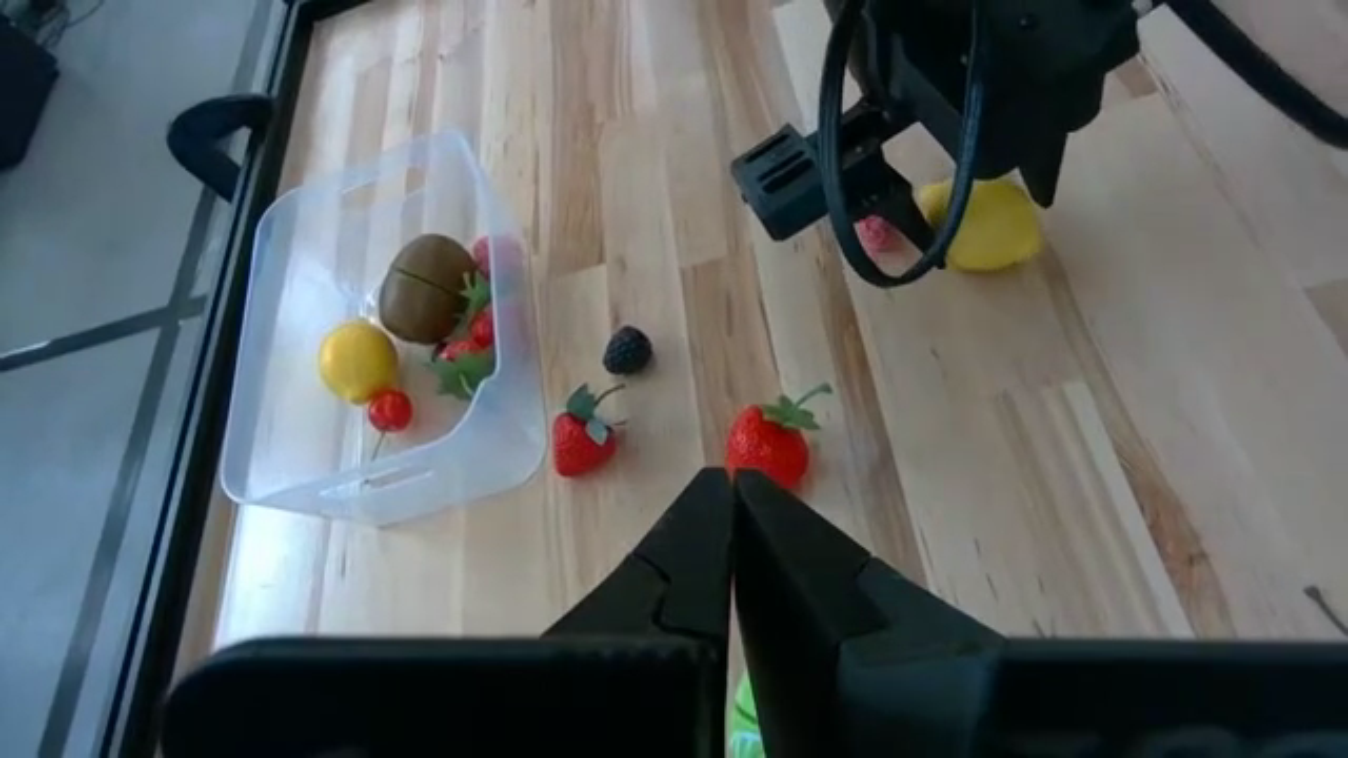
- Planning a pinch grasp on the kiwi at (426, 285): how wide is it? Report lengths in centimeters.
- Roughly 4.7cm.
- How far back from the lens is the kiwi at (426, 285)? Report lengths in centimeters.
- It's roughly 38.2cm from the lens.
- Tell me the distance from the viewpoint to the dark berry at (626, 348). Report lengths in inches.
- About 13.8in from the camera.
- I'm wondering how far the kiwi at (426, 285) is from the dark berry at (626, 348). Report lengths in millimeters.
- Somewhere around 125mm.
